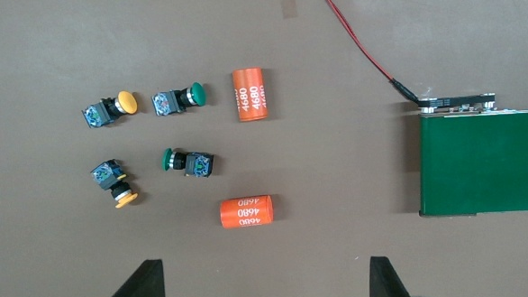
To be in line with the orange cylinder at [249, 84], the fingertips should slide 2.2 in to the left.
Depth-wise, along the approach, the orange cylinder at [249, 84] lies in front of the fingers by 15.2 in.
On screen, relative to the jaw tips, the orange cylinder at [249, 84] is higher.
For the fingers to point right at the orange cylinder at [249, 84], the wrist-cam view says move up.
